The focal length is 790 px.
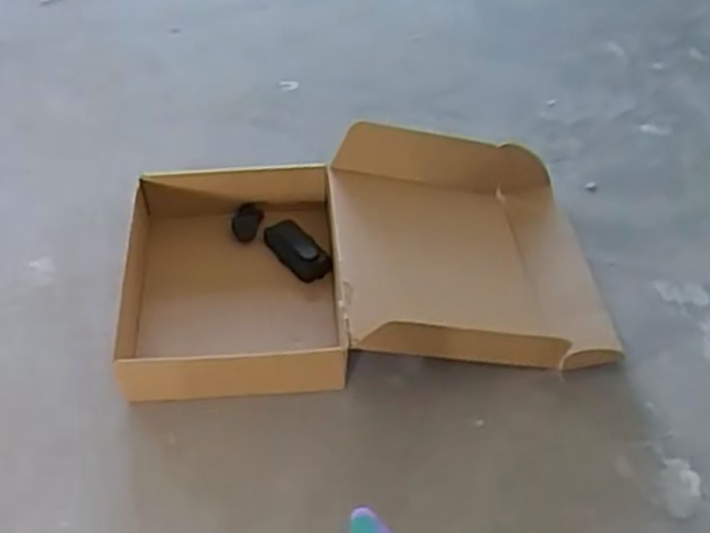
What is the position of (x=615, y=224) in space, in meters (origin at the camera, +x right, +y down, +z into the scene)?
(0.358, -0.059, 1.117)

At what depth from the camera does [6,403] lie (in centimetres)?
89.9

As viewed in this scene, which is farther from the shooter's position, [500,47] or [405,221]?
[500,47]

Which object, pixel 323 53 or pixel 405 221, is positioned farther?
pixel 323 53

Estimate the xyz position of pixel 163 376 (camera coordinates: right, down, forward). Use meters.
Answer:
(-0.218, 0.125, 0.887)

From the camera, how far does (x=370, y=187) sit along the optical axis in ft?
3.489

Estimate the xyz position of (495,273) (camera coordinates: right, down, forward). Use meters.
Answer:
(0.175, 0.009, 1.002)

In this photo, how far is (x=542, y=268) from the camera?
101.3 centimetres

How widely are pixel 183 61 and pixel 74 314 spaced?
0.501 m

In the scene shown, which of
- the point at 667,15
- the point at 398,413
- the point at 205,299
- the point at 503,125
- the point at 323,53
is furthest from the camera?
the point at 667,15

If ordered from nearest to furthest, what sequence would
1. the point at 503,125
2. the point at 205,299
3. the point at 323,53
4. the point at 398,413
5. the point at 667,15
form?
1. the point at 398,413
2. the point at 205,299
3. the point at 503,125
4. the point at 323,53
5. the point at 667,15

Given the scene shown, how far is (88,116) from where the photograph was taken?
1.190 meters

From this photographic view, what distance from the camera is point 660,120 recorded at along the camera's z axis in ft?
4.160

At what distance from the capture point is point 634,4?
1553 millimetres

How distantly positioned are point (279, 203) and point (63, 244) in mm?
300

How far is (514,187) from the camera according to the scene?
1.128 m

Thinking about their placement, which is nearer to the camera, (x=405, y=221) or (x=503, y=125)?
(x=405, y=221)

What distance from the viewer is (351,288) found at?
93.7 centimetres

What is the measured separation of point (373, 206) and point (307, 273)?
0.125 m

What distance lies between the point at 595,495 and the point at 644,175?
525 millimetres

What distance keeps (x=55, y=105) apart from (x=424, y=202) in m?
0.592

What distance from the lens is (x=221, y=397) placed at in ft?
3.008

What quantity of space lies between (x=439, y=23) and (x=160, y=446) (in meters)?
0.876
